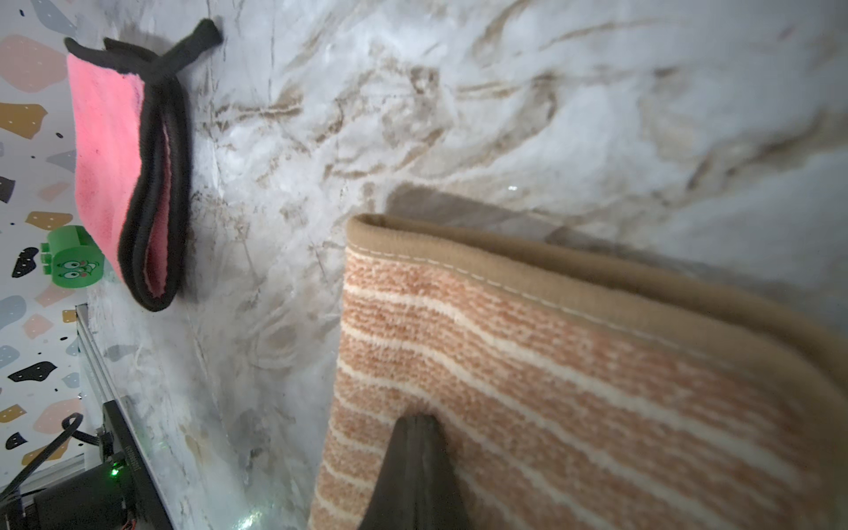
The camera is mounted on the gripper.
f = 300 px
**Question:** With respect to the small green frog-faced block at (75, 260), does the cloth at (134, 160) appear down or up in the frame?
1) up
2) down
**Answer:** 1) up

**Question:** Select left or right: which side of the hand is the small green frog-faced block at (75, 260) on in the photo?
1) right
2) left
**Answer:** 2) left

**Question:** Relative to the gripper, is the cloth at (134, 160) on the right?
1) No
2) Yes
**Answer:** 1) No

**Question:** Looking at the small green frog-faced block at (75, 260), would the cloth at (134, 160) have to come closer to the camera or go farther from it to end up there?
1) closer
2) farther
**Answer:** 2) farther

